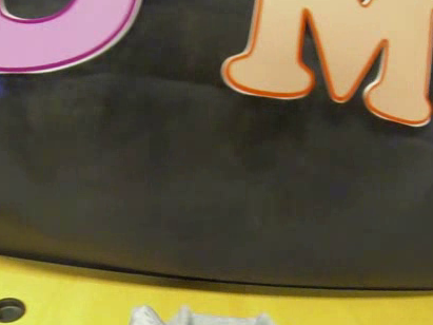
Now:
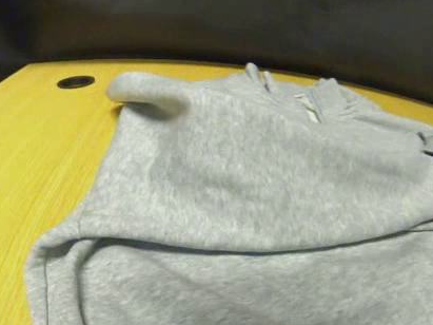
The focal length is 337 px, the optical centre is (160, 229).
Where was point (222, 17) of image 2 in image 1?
[163, 232]
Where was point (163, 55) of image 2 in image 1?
[101, 266]
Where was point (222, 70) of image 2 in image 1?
[159, 296]
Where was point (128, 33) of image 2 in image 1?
[63, 242]
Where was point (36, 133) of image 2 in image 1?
out of view
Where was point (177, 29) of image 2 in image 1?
[114, 242]
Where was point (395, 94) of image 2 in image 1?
[352, 292]
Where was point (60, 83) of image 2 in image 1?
out of view
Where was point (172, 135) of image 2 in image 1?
out of view
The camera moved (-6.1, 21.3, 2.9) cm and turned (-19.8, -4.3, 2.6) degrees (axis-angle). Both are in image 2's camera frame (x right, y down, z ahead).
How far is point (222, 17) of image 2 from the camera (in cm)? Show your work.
Same point in image 1: (163, 232)
Lens distortion: too large to triangulate
Depth: about 42.0 cm
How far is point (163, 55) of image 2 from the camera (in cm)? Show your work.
Same point in image 1: (101, 266)
Lens distortion: too large to triangulate
Depth: about 49.1 cm
